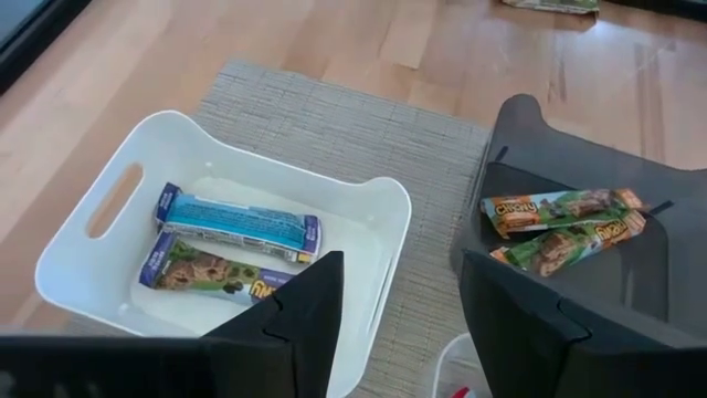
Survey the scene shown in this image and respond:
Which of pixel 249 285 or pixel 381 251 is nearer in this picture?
pixel 249 285

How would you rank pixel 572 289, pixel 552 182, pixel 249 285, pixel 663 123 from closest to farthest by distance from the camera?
pixel 249 285, pixel 572 289, pixel 552 182, pixel 663 123

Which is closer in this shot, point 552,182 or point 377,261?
point 377,261

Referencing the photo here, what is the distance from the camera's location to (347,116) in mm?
356

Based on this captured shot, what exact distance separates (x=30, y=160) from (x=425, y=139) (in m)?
0.364

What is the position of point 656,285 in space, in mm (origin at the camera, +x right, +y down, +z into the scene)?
(247, 68, 291)

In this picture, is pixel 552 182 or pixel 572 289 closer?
pixel 572 289

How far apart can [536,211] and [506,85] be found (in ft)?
0.538

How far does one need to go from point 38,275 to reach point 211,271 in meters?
0.096

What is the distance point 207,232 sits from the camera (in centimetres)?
27.6

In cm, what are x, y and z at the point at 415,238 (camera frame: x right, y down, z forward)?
(5.1, 3.0, 30.6)

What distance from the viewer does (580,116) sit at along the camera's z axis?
0.369m

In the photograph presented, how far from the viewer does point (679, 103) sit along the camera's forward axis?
1.258 feet

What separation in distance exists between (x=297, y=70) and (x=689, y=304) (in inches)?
15.71

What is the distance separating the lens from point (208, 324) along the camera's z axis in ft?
0.864

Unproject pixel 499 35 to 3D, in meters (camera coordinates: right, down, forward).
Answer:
(0.167, -0.195, 0.414)

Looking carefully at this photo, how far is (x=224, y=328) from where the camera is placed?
0.203 ft

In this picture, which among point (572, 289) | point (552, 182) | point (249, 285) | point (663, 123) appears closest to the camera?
point (249, 285)

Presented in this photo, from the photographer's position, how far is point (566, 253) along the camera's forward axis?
0.281 m

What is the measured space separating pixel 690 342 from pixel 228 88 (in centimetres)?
44.0

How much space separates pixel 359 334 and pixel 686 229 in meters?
0.286

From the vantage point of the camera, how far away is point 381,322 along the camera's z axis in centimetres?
27.7

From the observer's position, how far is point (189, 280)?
0.844 ft
